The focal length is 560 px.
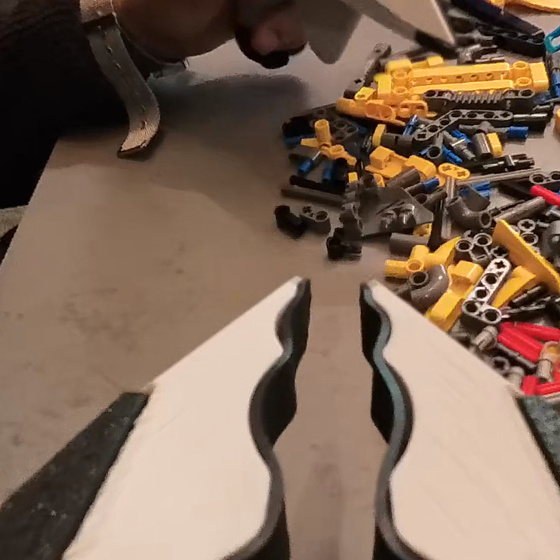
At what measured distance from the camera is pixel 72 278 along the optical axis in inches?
10.66

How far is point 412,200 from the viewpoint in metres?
0.245

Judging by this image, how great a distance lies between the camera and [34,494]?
7.9 cm

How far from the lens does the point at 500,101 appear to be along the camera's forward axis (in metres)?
0.281

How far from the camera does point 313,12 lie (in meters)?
0.251

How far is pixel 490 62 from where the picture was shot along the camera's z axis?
0.315 metres

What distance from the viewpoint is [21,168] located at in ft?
1.187

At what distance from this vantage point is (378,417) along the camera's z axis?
0.117 meters

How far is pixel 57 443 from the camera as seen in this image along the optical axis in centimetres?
21.1
